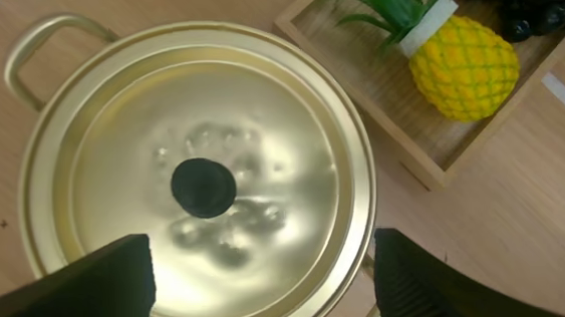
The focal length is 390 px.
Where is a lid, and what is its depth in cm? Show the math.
Position in the image: (282, 152)
Edges: (69, 77), (333, 305)
Span in pixels = √((333 - 69)² + (305 - 77)²) = 349 px
Real span ≈ 17.0 cm
Distance = focal length · real span / span in pixels = 390 · 17.0 / 349 = 19.0 cm
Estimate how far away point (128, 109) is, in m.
0.196
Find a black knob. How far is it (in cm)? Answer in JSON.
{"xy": [203, 187], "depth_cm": 16.6}
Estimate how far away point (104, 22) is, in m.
0.269
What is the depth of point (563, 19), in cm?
26.1
